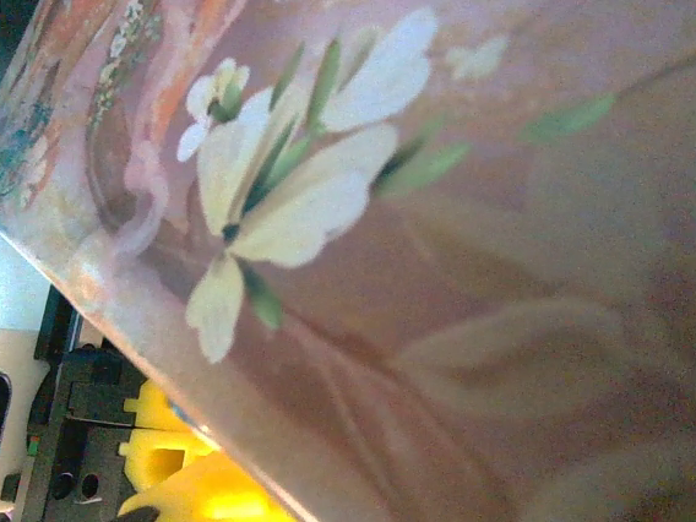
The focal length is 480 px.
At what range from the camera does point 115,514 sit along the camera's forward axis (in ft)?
0.415

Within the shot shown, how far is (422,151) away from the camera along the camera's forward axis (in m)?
0.063

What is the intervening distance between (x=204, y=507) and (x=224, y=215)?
0.043 m

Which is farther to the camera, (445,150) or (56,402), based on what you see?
(56,402)

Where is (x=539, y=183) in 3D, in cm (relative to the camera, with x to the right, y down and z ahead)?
(2.2, -0.9, 5.5)

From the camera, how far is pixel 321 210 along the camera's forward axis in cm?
6.8

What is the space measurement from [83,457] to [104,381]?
2.2 cm

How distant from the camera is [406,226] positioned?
0.201ft

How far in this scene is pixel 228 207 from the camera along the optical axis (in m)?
0.078

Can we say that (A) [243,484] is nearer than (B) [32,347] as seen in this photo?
Yes

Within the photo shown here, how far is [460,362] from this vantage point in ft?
0.179

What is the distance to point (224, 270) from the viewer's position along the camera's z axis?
75mm

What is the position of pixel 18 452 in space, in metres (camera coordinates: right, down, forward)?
(-0.092, 0.053, 0.131)

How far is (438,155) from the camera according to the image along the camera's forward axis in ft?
0.202

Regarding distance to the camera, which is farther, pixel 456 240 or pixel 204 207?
pixel 204 207

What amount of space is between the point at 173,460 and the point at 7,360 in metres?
0.052

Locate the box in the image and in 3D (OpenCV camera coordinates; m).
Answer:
[447,221], at (0.012, -0.005, 0.059)
